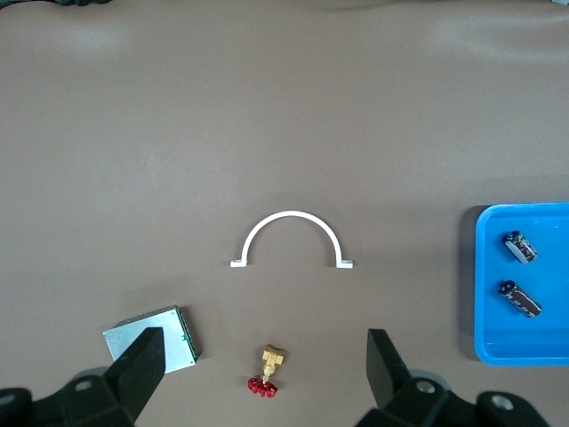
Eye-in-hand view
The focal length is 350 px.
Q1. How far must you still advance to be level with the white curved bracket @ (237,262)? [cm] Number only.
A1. 39.4

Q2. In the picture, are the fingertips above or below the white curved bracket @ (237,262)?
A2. below

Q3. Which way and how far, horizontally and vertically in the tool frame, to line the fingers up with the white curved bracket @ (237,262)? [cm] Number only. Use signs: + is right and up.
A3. -7.1, -4.6

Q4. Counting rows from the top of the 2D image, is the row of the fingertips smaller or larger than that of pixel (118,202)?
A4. larger

